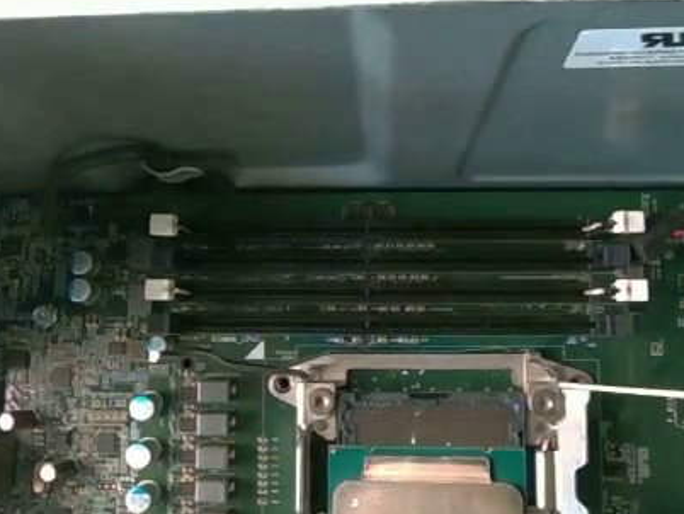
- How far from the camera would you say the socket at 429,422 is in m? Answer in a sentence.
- I'd estimate 0.210 meters.
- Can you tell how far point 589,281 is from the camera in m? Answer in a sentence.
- I'd say 0.213 meters.
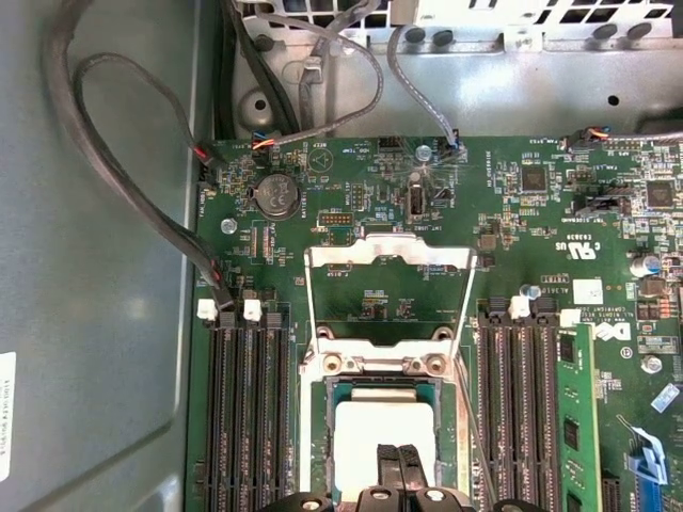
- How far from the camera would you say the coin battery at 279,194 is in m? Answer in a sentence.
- I'd estimate 0.201 meters.
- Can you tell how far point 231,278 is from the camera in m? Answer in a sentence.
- I'd say 0.204 meters.
